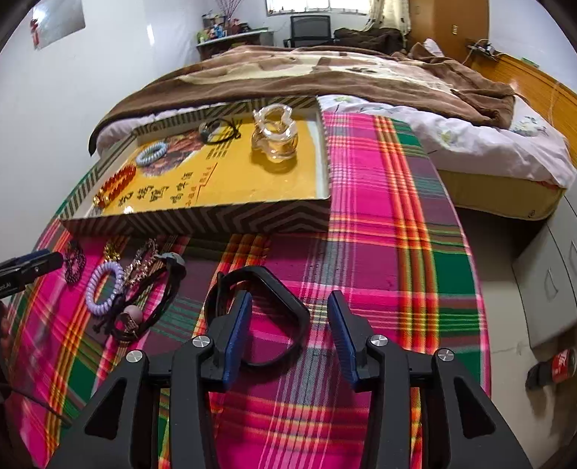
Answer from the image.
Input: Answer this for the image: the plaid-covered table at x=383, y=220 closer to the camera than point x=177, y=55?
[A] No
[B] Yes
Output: B
